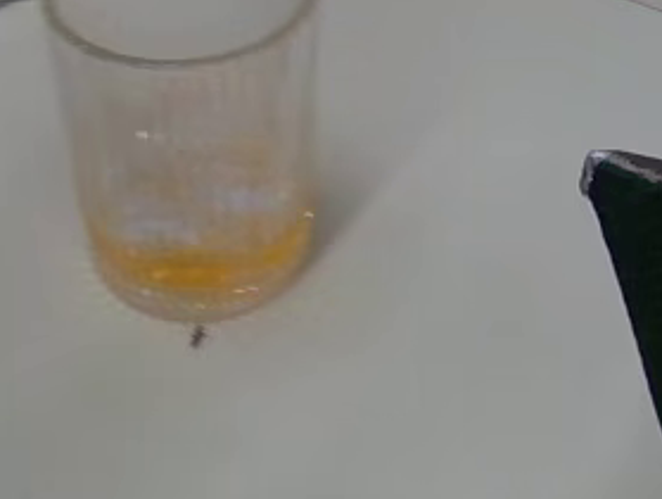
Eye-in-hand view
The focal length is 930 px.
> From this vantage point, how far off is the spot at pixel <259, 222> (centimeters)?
25.1 cm
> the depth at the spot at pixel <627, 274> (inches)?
4.1 in
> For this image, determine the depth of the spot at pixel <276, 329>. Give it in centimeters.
26.9 cm
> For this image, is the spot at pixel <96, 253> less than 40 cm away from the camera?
Yes
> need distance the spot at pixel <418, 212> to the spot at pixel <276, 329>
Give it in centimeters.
6.2 cm
